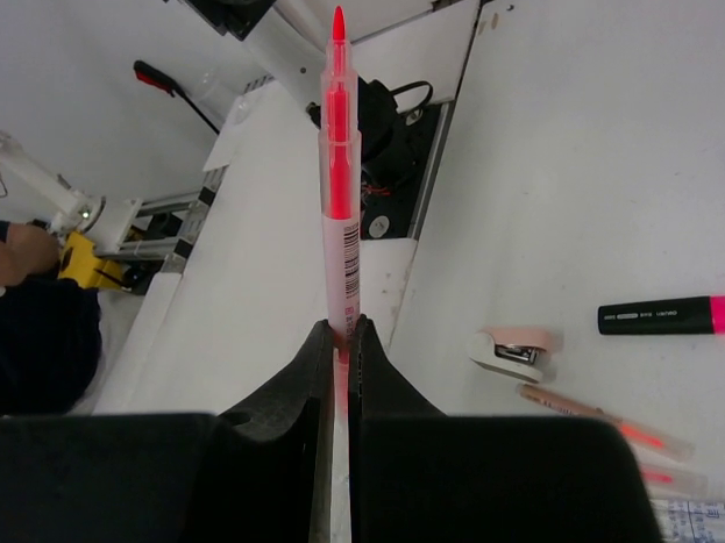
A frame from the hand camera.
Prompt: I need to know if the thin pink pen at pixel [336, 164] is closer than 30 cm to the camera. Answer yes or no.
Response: Yes.

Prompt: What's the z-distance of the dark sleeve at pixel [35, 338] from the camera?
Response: Approx. 104.0 cm.

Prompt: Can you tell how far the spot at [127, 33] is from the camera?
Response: Approx. 103.8 cm.

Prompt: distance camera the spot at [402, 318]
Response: Approx. 49.4 cm.

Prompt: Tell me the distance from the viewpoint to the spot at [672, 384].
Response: Approx. 32.0 cm.

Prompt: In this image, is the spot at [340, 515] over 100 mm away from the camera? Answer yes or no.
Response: No.

